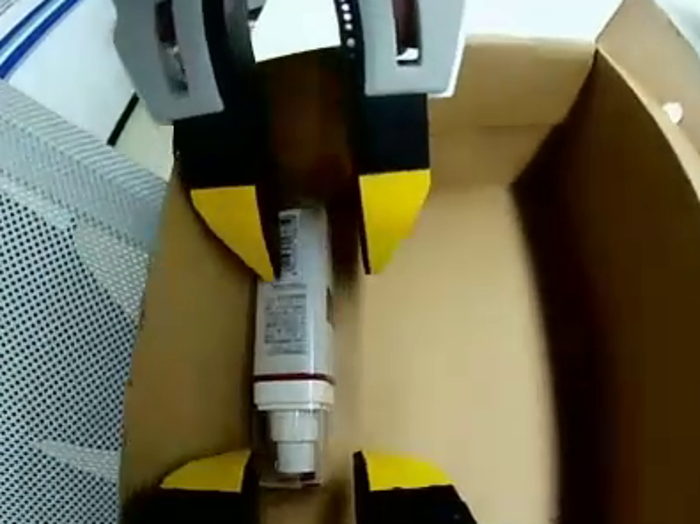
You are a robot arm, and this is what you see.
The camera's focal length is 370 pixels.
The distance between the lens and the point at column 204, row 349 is 4.1 inches.
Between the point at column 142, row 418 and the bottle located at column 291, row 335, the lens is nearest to the point at column 142, row 418.
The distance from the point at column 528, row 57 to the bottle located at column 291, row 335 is 5.4 inches.
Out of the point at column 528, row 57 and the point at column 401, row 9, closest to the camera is the point at column 401, row 9.
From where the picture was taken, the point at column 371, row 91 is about 3.4 inches away.
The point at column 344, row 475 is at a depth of 5.2 inches.
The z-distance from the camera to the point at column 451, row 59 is 3.2 inches.
